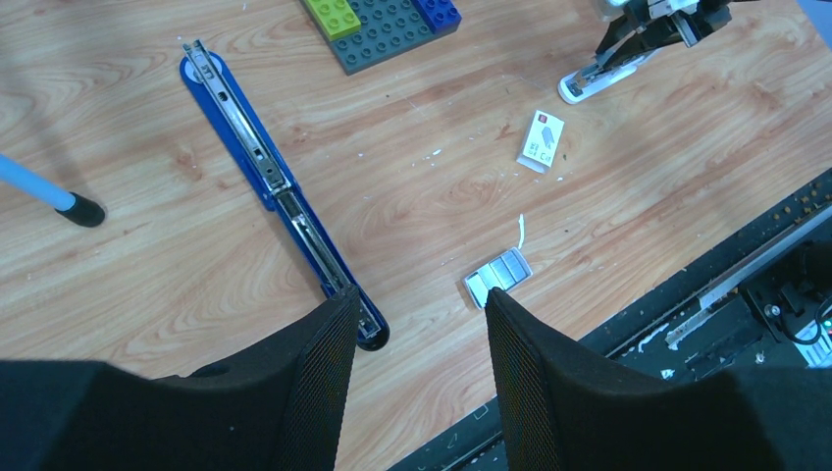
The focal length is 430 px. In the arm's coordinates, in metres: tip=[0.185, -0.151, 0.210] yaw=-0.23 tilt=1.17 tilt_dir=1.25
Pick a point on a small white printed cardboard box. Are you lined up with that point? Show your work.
Small white printed cardboard box: at (536, 157)
Going straight down, the gripper lands at: (368, 332)
Offset right in the image ≈ 0.145 m
Offset up in the image ≈ 0.163 m
Image right, in the arm's axes = (cos(yaw), sin(yaw)) = (cos(-0.23), sin(-0.23)) = (0.974, -0.228)
Image up, in the arm's axes = (-sin(yaw), cos(yaw)) = (0.228, 0.974)
Move = offset right · image right + offset up · image up = 0.145 · (0.974, -0.228) + 0.163 · (0.228, 0.974) = (0.178, 0.126) m
New position = tip + move = (0.185, -0.151) + (0.178, 0.126) = (0.363, -0.025) m
Length of the move = √(0.178² + 0.126²) = 0.218 m
Lined up (within 0.02 m)? 0.218 ≥ 0.02, so no
